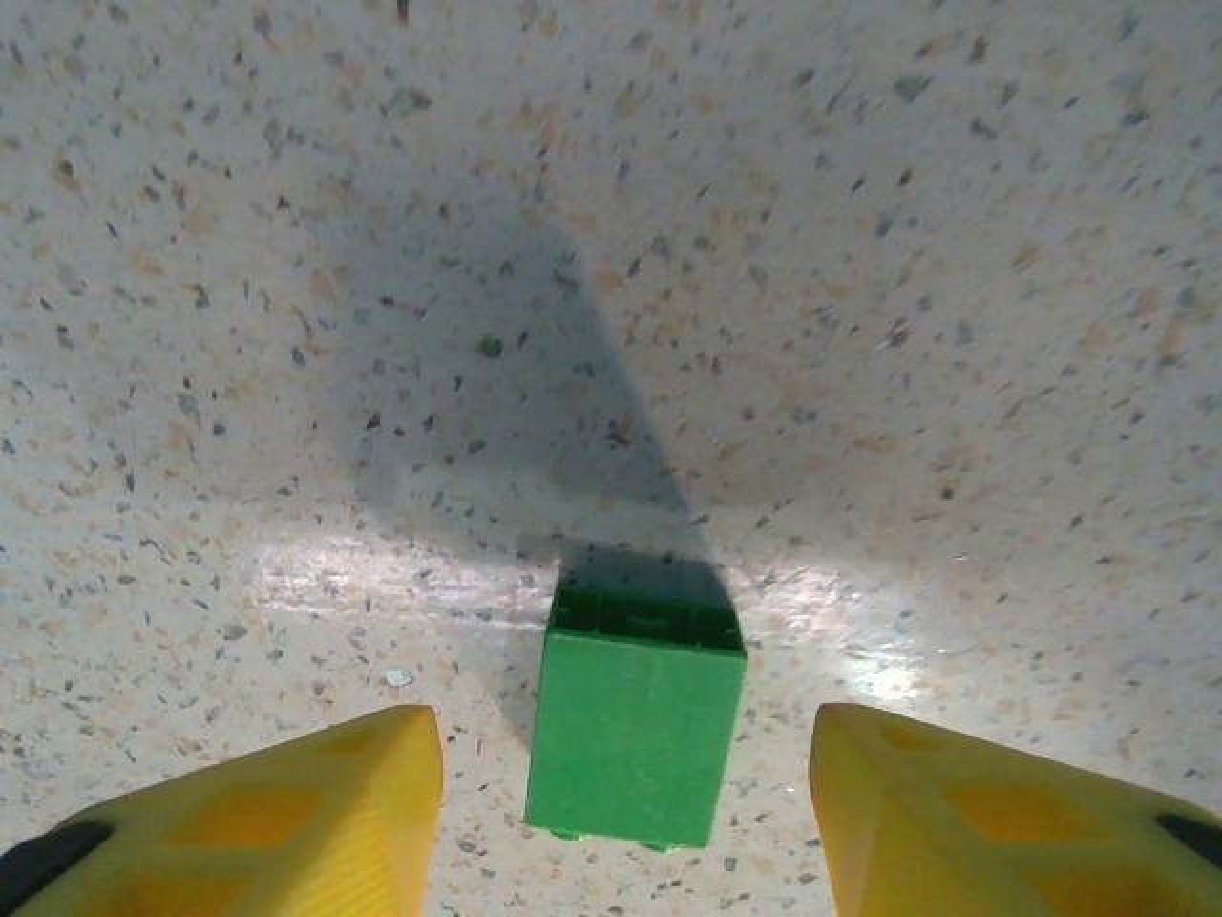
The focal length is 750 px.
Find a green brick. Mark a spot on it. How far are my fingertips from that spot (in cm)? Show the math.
Where the fingertips would meet: at (624, 743), depth ~ 9.3 cm
Green brick: at (642, 673), depth ~ 11.5 cm
Forward = object depth - fingertip depth = 11.5 - 9.3 = 2.2 cm
Right of the fingertips ~ 0.3 cm
Down from the fingertips ~ -0.3 cm
Total distance = sqrt(forward**2 + right**2 + down**2) = sqrt(2.2**2 + 0.3**2 + (-0.3)**2) = 2.2 cm
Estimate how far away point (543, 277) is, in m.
0.11
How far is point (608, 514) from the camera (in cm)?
12.4
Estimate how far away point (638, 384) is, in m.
0.12
